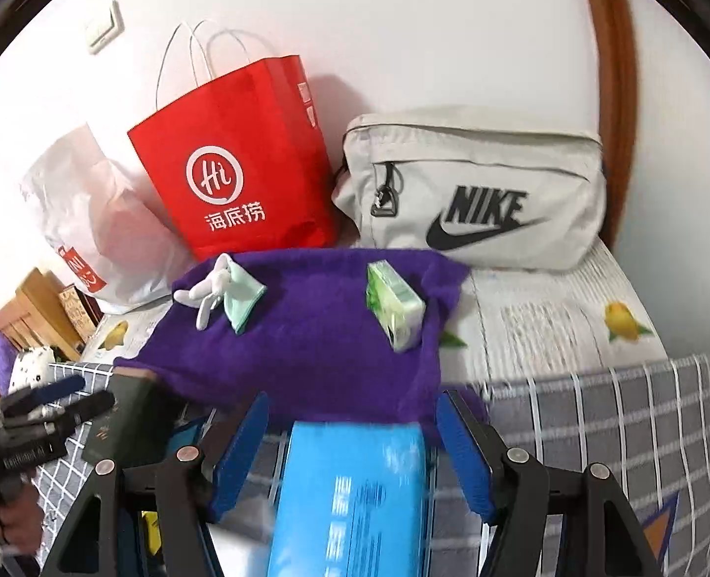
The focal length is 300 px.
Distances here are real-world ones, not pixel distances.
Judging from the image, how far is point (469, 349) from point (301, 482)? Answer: 190 millimeters
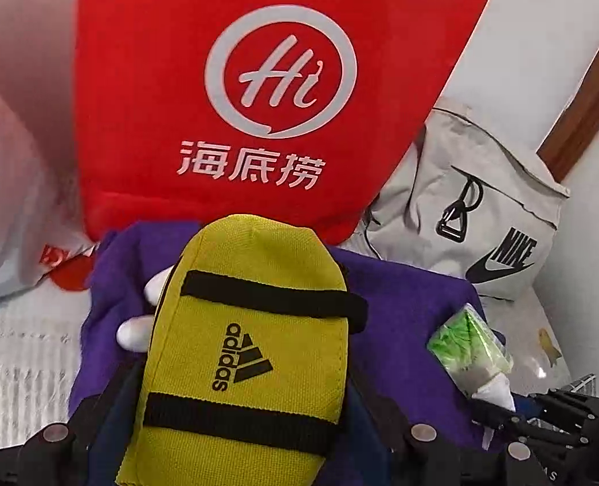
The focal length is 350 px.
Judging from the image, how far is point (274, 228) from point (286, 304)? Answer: 31 millimeters
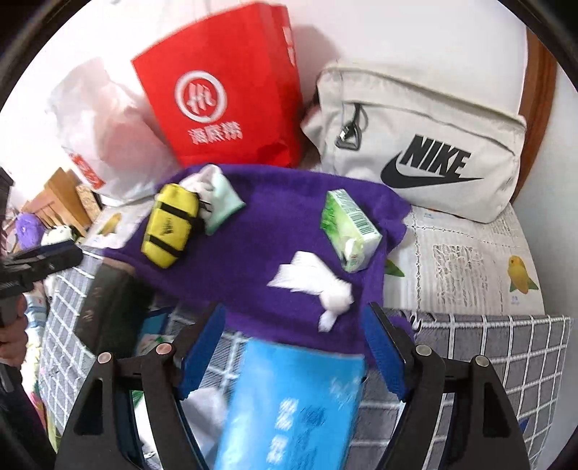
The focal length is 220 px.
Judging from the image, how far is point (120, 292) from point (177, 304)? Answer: 72 millimeters
